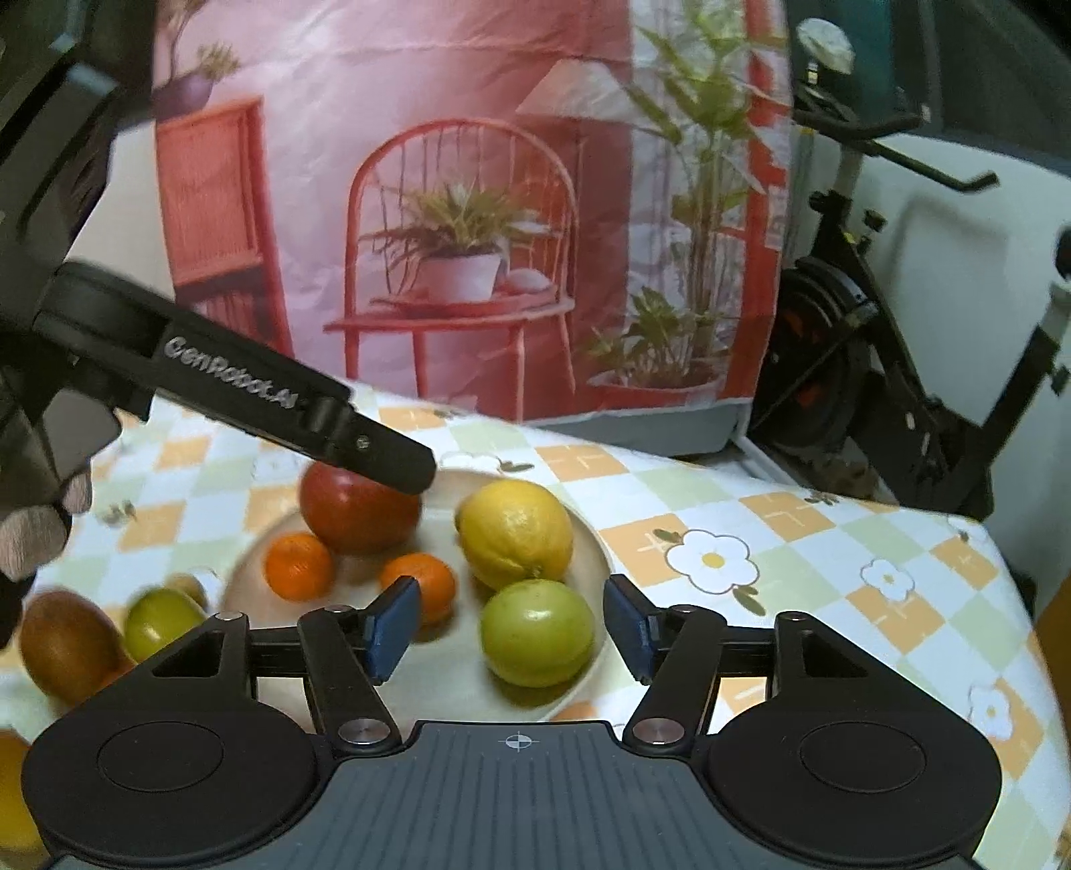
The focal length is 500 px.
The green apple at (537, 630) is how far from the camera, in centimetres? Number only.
18.9
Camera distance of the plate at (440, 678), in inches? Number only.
8.2
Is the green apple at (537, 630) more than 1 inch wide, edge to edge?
yes
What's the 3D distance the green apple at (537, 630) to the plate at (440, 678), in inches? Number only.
2.2
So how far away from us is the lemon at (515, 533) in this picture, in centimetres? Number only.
22.4
